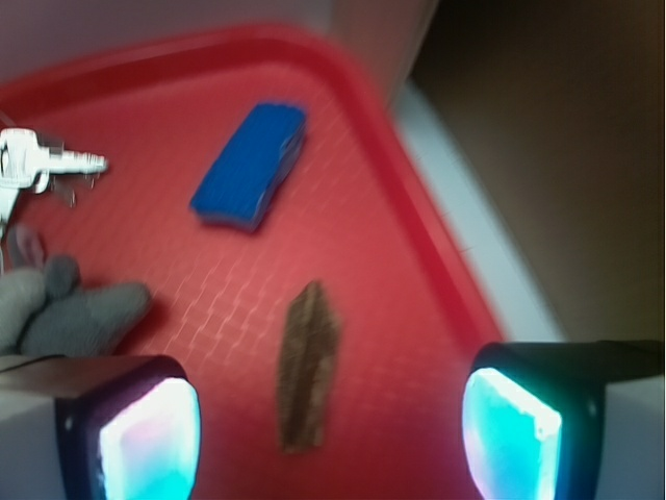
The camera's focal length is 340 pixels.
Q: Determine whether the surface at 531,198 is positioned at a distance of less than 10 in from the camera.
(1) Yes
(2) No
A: (1) Yes
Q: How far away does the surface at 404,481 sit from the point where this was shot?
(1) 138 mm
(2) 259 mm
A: (1) 138 mm
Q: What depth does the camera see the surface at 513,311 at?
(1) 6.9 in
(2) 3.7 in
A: (1) 6.9 in
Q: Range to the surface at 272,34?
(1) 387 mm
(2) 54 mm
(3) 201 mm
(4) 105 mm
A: (3) 201 mm
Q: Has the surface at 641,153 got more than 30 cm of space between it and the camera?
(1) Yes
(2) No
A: (2) No
